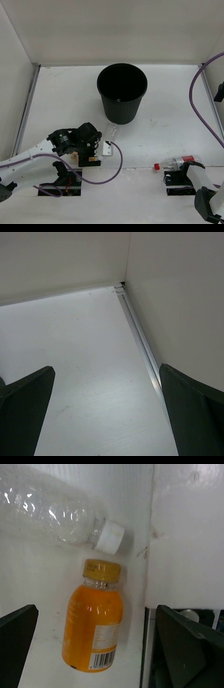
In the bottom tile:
Would you mind estimating how wide the orange bottle at 94,626 is?
(A) 10.1 cm
(B) 17.3 cm
(C) 5.9 cm
C
Tell me the distance between the camera and the orange bottle at 94,626.
(A) 33.0 cm
(B) 20.3 cm
(C) 12.5 cm
(D) 7.7 cm
B
Can you estimate how long the orange bottle at 94,626 is?
(A) 11.7 cm
(B) 18.5 cm
A
